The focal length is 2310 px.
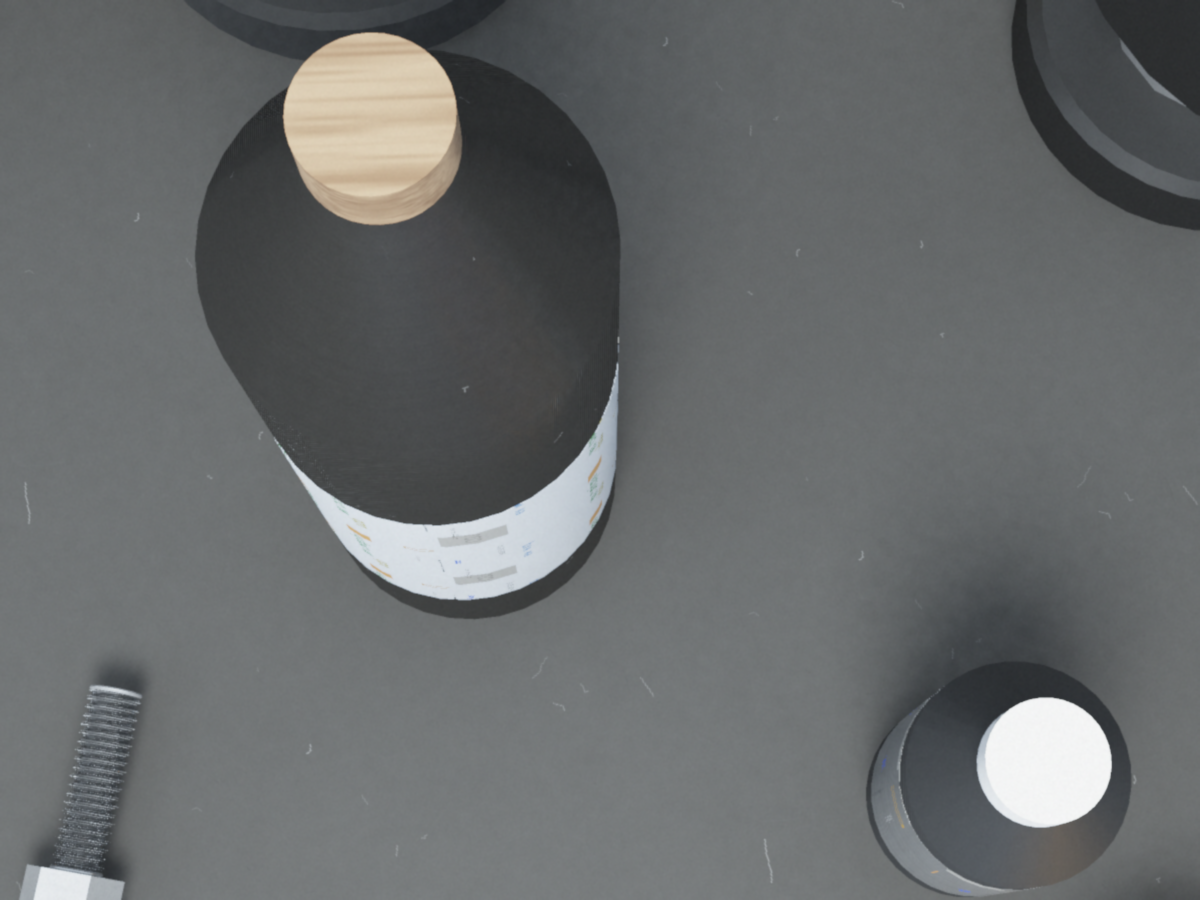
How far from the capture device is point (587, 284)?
0.47 metres

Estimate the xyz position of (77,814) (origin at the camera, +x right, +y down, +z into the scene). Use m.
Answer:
(-0.151, 0.105, 0.667)

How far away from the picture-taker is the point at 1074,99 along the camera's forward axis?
0.69 m

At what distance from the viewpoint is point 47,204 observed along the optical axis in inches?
28.51

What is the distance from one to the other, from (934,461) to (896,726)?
0.09 m

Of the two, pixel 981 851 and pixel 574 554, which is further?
pixel 574 554

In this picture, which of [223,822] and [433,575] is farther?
[223,822]

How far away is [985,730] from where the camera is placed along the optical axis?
22.56 inches

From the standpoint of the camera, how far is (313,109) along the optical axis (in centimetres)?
40.2

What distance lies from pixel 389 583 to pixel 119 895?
11.9 cm

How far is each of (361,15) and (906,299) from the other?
0.19 m

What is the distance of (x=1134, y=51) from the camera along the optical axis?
65.3cm

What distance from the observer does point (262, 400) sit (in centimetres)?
47.1

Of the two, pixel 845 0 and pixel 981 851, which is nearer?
pixel 981 851

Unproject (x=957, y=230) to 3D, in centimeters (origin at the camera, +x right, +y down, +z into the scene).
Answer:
(11.1, -6.8, 72.2)

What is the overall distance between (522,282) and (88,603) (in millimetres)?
296

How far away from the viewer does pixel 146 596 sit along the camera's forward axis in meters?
0.70
